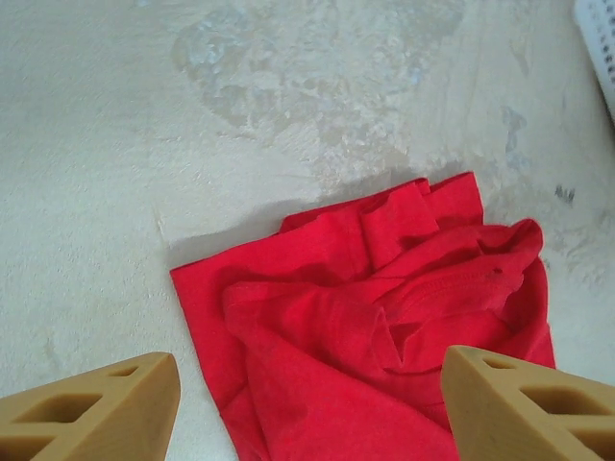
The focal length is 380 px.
### From the camera, how far is the spot at pixel (301,394)?
Around 18.9 cm.

### From the camera, how far is the t-shirt at (385,326)?
Around 20.9 cm.

### From the camera, how far is the spot at pixel (102,261)?
Around 18.9 cm.

### From the camera, how far is the spot at pixel (108,57)?
Around 19.8 cm.

### From the camera, how far is the spot at pixel (119,32)?
Around 20.1 cm.

### From the camera, how far is the spot at pixel (192,46)?
Around 21.7 cm.

### Which object, the spot at pixel (255,232) or the spot at pixel (560,88), has more distance to the camera?
The spot at pixel (560,88).

